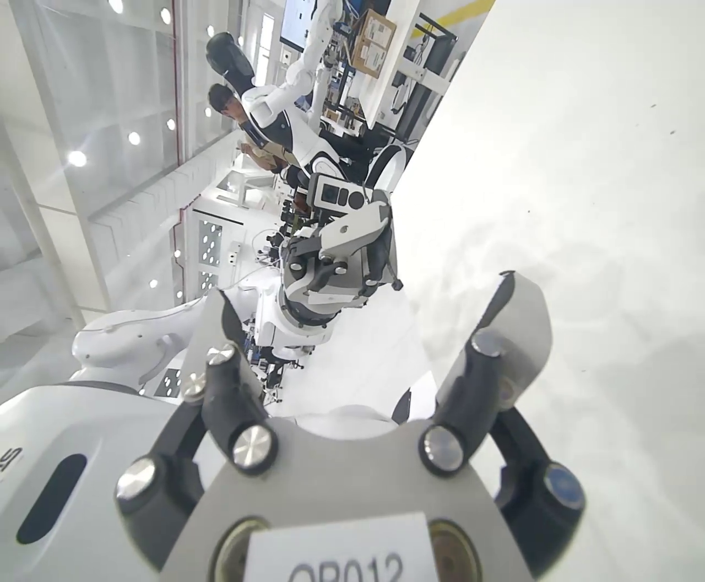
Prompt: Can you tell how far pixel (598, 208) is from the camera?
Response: 0.2 m

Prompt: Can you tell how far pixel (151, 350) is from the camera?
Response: 0.4 m

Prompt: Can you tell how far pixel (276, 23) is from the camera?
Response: 3.8 m

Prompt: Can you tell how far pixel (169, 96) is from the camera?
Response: 3.8 m

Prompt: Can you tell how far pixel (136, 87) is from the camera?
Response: 3.3 m

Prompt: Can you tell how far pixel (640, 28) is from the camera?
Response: 0.2 m

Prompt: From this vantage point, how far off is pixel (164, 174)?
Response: 4.2 m

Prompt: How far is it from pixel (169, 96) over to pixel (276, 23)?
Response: 2.0 m

